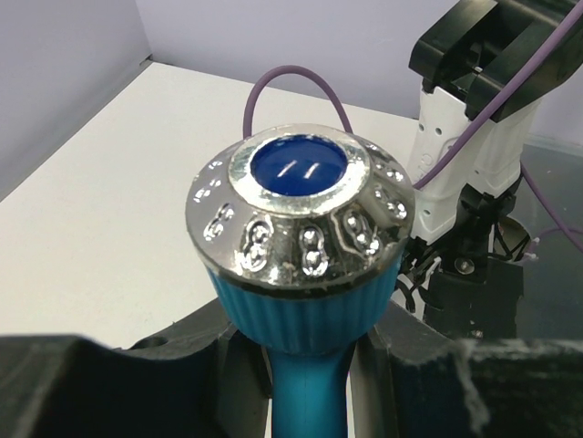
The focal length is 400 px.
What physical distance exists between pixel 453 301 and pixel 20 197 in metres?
0.715

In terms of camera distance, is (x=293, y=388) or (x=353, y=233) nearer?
(x=353, y=233)

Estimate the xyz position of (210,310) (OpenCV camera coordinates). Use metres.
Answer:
(-0.019, 0.022, 0.096)

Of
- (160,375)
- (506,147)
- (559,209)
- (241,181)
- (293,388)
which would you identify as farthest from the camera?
(559,209)

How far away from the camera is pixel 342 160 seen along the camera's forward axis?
70mm

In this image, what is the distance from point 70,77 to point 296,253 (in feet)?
2.952

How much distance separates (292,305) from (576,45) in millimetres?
320

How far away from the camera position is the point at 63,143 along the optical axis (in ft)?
2.567

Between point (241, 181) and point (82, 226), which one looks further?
point (82, 226)

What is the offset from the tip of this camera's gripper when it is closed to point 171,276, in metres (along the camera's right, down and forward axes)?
(-0.181, 0.066, 0.440)

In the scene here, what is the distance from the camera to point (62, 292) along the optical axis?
1.906 ft

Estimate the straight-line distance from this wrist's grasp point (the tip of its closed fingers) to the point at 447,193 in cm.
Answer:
26.9

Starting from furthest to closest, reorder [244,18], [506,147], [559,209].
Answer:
[244,18]
[559,209]
[506,147]

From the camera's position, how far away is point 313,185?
0.226 feet

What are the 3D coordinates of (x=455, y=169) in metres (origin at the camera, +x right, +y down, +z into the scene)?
(0.149, -0.045, 0.347)

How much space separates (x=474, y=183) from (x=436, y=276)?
15.7cm

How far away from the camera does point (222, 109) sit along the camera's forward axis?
83.6cm

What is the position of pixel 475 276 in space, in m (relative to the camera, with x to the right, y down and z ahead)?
(0.273, 0.085, 0.559)

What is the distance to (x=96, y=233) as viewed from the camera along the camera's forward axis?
25.42 inches

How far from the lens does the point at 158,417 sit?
0.049m

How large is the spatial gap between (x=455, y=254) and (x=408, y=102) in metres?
0.390

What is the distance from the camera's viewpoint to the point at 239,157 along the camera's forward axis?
0.071m

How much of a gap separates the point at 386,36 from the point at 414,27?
56 mm

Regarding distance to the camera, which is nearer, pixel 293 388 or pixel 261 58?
pixel 293 388

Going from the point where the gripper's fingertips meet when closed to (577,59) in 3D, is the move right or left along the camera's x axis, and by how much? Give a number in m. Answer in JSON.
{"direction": "right", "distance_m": 0.208}

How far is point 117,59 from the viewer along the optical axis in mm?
898

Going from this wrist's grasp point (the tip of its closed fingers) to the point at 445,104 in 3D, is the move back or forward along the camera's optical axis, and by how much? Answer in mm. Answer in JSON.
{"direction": "forward", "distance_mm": 163}
